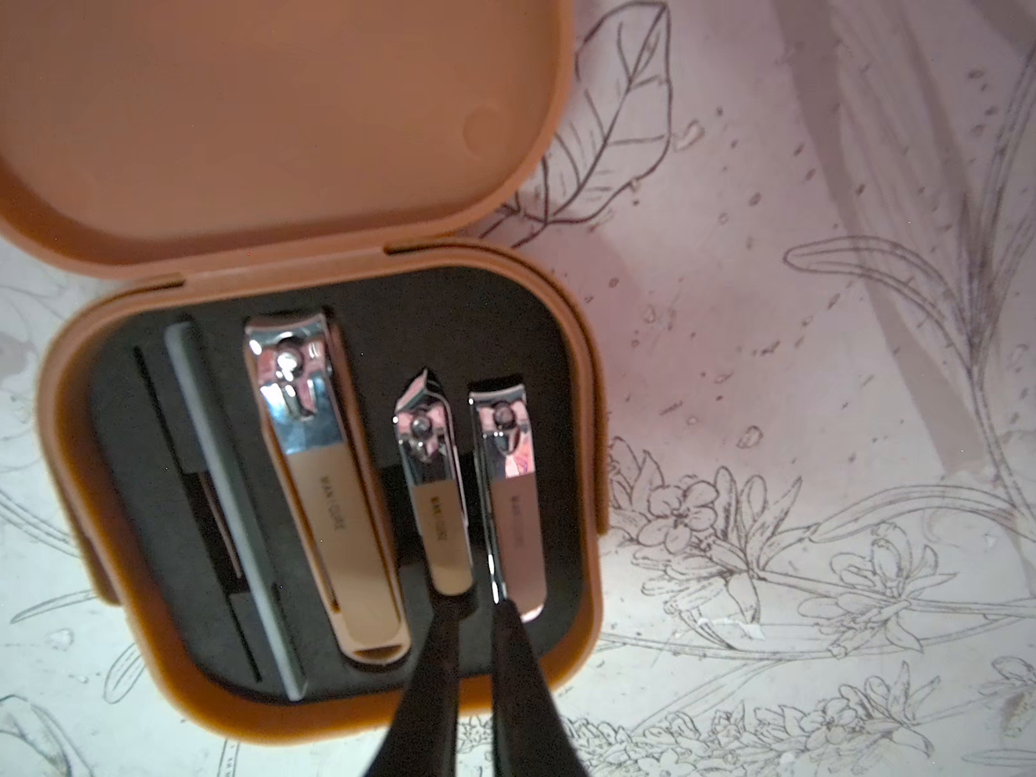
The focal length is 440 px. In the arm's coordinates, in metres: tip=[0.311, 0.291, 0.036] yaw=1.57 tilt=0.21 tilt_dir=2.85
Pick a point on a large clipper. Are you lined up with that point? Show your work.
Large clipper: at (321, 484)
Going straight down, the gripper lands at: (475, 589)
Error right in the image ≈ -0.033 m
Error up in the image ≈ 0.031 m
Image right, in the arm's axes = (cos(yaw), sin(yaw)) = (cos(1.57), sin(1.57)) = (0.001, 1.000)
Image up, in the arm's axes = (-sin(yaw), cos(yaw)) = (-1.000, 0.001)
Move = error right * image right + error up * image up = -0.033 * (0.001, 1.000) + 0.031 * (-1.000, 0.001) = (-0.031, -0.033) m
Target = tip + move = (0.311, 0.291) + (-0.031, -0.033) = (0.280, 0.258) m
Distance to move = sqrt((-0.031)^2 + (-0.033)^2) = 0.045 m
Lined up (within 0.02 m)? 0.045 >= 0.02, so no
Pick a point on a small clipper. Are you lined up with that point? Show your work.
Small clipper: at (514, 498)
Going straight down, the gripper lands at: (475, 589)
Error right in the image ≈ 0.008 m
Error up in the image ≈ 0.025 m
Image right, in the arm's axes = (cos(yaw), sin(yaw)) = (cos(1.57), sin(1.57)) = (0.001, 1.000)
Image up, in the arm's axes = (-sin(yaw), cos(yaw)) = (-1.000, 0.001)
Move = error right * image right + error up * image up = 0.008 * (0.001, 1.000) + 0.025 * (-1.000, 0.001) = (-0.025, 0.008) m
Target = tip + move = (0.311, 0.291) + (-0.025, 0.008) = (0.286, 0.299) m
Distance to move = sqrt((-0.025)^2 + 0.008^2) = 0.026 m
Lined up (within 0.02 m)? 0.026 >= 0.02, so no
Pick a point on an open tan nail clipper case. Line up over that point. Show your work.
Open tan nail clipper case: at (65, 438)
Going straight down, the gripper lands at: (475, 589)
Error right in the image ≈ -0.080 m
Error up in the image ≈ 0.041 m
Image right, in the arm's axes = (cos(yaw), sin(yaw)) = (cos(1.57), sin(1.57)) = (0.001, 1.000)
Image up, in the arm's axes = (-sin(yaw), cos(yaw)) = (-1.000, 0.001)
Move = error right * image right + error up * image up = -0.080 * (0.001, 1.000) + 0.041 * (-1.000, 0.001) = (-0.041, -0.080) m
Target = tip + move = (0.311, 0.291) + (-0.041, -0.080) = (0.270, 0.211) m
Distance to move = sqrt((-0.041)^2 + (-0.080)^2) = 0.090 m
Already lined up (within 0.02 m)? 0.090 >= 0.02, so no
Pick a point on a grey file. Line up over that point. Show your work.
Grey file: at (220, 484)
Going straight down, the gripper lands at: (475, 589)
Error right in the image ≈ -0.054 m
Error up in the image ≈ 0.030 m
Image right, in the arm's axes = (cos(yaw), sin(yaw)) = (cos(1.57), sin(1.57)) = (0.001, 1.000)
Image up, in the arm's axes = (-sin(yaw), cos(yaw)) = (-1.000, 0.001)
Move = error right * image right + error up * image up = -0.054 * (0.001, 1.000) + 0.030 * (-1.000, 0.001) = (-0.030, -0.054) m
Target = tip + move = (0.311, 0.291) + (-0.030, -0.054) = (0.281, 0.237) m
Distance to move = sqrt((-0.030)^2 + (-0.054)^2) = 0.062 m
Already lined up (within 0.02 m)? 0.062 >= 0.02, so no
